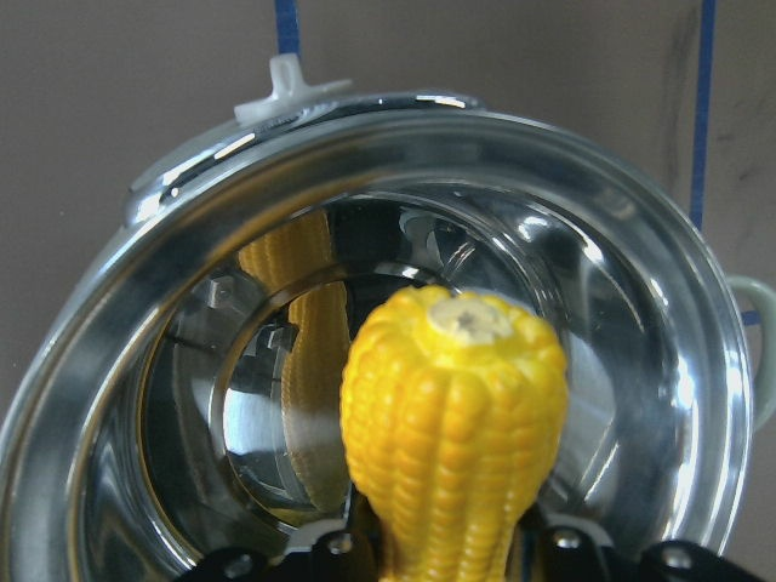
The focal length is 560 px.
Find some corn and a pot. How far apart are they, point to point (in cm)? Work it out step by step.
Corn: at (454, 403), depth: about 11.3 cm
Pot: at (149, 451), depth: about 21.9 cm
Gap in the image plane: about 11.5 cm
Depth gap = 21.9 - 11.3 = 10.6 cm
Distance = sqrt(gap in the image plane^2 + depth gap^2) = sqrt(11.5^2 + 10.6^2) = 15.6 cm
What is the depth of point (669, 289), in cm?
19.0
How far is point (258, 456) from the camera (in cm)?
25.5
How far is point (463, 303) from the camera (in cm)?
12.5
